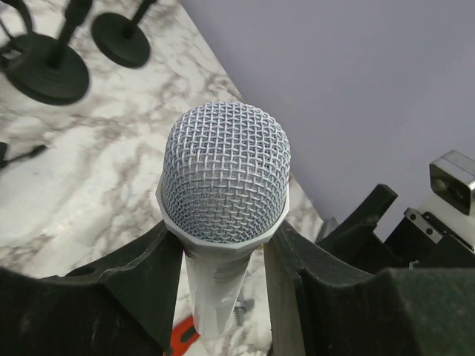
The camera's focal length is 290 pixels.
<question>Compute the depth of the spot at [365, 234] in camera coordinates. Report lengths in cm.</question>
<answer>About 29.0 cm from the camera.</answer>
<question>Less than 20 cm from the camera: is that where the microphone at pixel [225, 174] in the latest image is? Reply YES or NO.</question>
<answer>YES</answer>
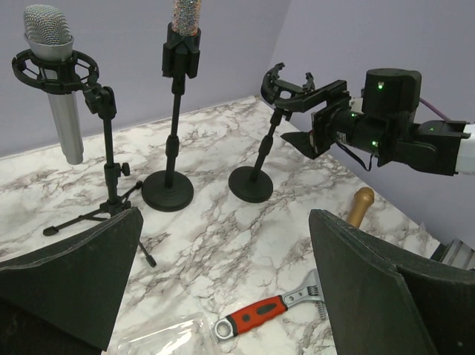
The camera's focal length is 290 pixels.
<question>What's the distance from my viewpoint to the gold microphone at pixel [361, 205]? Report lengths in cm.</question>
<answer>70.3 cm from the camera.</answer>
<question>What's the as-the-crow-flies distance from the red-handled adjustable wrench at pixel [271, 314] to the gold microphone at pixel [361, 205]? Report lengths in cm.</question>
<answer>My estimate is 36.6 cm.</answer>
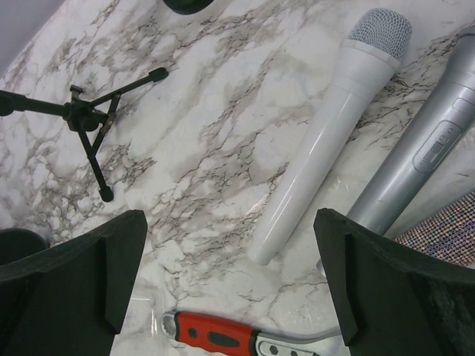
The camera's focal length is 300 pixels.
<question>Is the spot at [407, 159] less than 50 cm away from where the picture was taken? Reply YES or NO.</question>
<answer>YES</answer>
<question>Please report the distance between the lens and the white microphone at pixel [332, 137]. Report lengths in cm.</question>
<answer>It's 24.1 cm away.</answer>
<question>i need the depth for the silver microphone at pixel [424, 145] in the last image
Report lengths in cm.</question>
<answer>It's roughly 20.4 cm from the lens.</answer>
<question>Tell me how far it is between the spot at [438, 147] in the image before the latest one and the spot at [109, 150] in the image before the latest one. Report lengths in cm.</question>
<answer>Best guess: 44.7 cm.</answer>
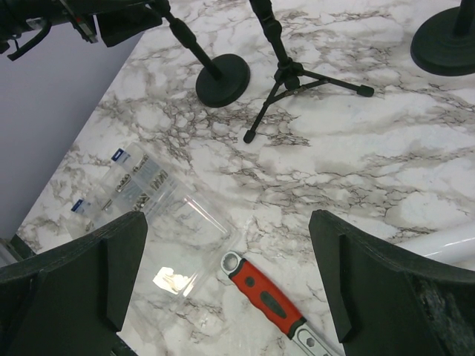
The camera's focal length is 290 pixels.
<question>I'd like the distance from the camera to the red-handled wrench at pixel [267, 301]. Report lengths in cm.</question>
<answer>Looks like 35.0 cm.</answer>
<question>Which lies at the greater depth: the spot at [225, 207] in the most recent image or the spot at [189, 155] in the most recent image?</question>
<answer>the spot at [189, 155] in the most recent image</answer>
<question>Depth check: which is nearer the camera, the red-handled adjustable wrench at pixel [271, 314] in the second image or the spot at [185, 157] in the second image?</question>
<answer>The red-handled adjustable wrench at pixel [271, 314] in the second image, it seems.</answer>
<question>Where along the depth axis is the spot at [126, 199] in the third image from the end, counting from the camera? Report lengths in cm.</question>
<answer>55.1 cm or so.</answer>
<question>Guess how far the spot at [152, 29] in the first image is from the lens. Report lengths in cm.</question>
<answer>Roughly 60.7 cm from the viewpoint.</answer>
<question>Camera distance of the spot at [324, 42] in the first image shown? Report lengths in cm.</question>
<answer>The depth is 65.1 cm.</answer>
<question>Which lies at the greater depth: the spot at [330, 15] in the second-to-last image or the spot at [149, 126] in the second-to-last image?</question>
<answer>The spot at [149, 126] in the second-to-last image is more distant.</answer>
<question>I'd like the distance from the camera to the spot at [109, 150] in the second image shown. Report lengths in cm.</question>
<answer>Around 41.2 cm.</answer>
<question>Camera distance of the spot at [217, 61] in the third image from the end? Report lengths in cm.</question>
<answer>The spot at [217, 61] in the third image from the end sits about 81.9 cm away.</answer>
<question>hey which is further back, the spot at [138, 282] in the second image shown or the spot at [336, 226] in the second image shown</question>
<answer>I'd go with the spot at [138, 282] in the second image shown.</answer>
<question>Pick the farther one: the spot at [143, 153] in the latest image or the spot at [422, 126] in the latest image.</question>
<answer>The spot at [143, 153] in the latest image is further.</answer>
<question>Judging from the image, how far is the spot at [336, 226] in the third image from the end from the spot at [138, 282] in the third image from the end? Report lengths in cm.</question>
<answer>Best guess: 44.9 cm.</answer>
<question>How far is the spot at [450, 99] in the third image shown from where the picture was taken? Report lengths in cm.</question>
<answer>That's 19.6 cm.</answer>
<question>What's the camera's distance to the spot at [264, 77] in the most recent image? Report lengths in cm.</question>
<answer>Somewhere near 51.6 cm.</answer>
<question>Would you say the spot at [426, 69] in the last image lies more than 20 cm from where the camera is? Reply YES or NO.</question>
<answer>YES</answer>
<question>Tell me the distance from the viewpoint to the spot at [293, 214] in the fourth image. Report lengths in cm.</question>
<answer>Roughly 39.5 cm.</answer>
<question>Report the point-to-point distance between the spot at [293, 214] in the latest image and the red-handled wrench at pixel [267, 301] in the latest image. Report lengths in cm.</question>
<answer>My estimate is 11.6 cm.</answer>
